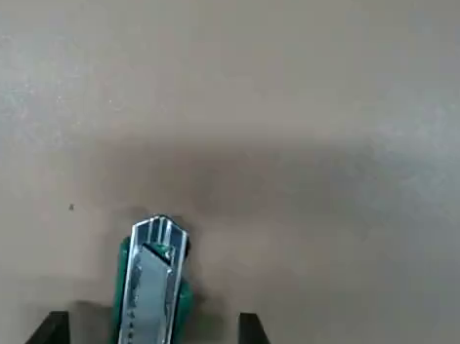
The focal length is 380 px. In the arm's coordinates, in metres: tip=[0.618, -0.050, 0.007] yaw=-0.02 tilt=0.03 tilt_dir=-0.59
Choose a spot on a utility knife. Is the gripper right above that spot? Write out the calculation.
Utility knife: pixel (146, 324)
Spot straight below the gripper: (155, 325)
Error right in the picture ~ -0.003 m
Error up in the picture ~ 0.005 m
Picture right, in the arm's axes = (cos(yaw), sin(yaw)) = (cos(-0.02), sin(-0.02)) = (1.000, -0.020)
Picture up, in the arm's axes = (-sin(yaw), cos(yaw)) = (0.020, 1.000)
Move = error right * picture right + error up * picture up = -0.003 * (1.000, -0.020) + 0.005 * (0.020, 1.000) = (-0.003, 0.005) m
Goal = tip + move = (0.618, -0.050) + (-0.003, 0.005) = (0.615, -0.045) m
Distance to move = sqrt((-0.003)**2 + 0.005**2) = 0.006 m
Lined up (within 0.02 m)? 0.006 < 0.02, so yes
